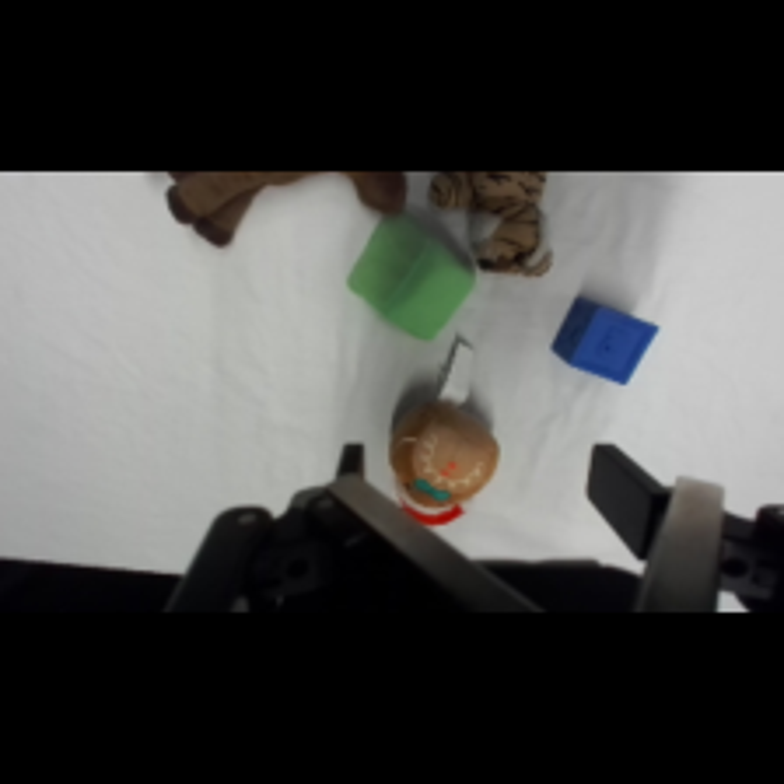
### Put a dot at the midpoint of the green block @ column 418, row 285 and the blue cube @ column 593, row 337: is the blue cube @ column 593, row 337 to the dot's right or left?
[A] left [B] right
B

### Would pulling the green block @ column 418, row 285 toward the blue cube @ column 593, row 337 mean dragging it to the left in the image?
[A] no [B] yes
A

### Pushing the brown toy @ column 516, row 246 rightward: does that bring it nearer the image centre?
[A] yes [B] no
B

